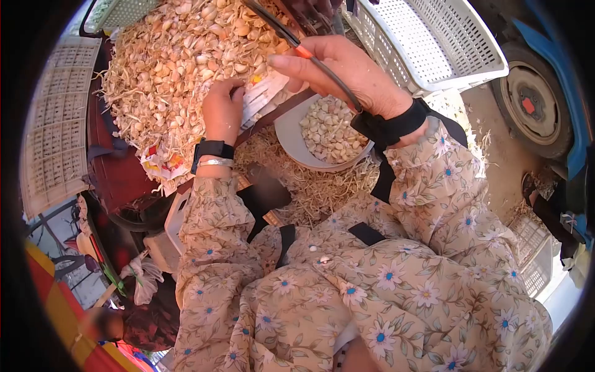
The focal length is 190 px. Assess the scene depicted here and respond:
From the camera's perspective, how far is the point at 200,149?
0.862 feet

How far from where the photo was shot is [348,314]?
141 mm

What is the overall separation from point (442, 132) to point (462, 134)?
11.6cm

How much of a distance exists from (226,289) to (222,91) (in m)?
0.277

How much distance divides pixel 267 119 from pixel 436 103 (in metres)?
0.664

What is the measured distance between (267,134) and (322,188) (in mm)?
283

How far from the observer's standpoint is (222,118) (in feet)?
0.807

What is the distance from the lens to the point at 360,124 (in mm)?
243

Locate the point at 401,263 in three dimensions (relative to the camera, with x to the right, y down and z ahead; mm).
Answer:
(92, 73, 164)

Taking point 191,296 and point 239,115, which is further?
point 239,115

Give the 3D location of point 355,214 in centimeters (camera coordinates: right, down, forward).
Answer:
(9.0, 4.7, 35.5)

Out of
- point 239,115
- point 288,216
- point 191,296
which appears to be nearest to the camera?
point 191,296

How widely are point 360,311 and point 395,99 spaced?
0.610 feet

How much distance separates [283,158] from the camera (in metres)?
0.672

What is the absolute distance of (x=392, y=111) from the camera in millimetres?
153

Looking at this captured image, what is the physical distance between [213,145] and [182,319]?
0.769ft

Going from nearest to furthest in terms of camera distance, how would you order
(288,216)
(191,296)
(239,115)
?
(191,296) < (239,115) < (288,216)

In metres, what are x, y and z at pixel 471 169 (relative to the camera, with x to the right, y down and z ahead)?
(0.172, -0.021, 0.146)

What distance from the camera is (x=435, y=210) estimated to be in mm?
175

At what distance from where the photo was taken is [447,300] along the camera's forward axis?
0.112 metres

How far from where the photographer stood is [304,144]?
644 millimetres
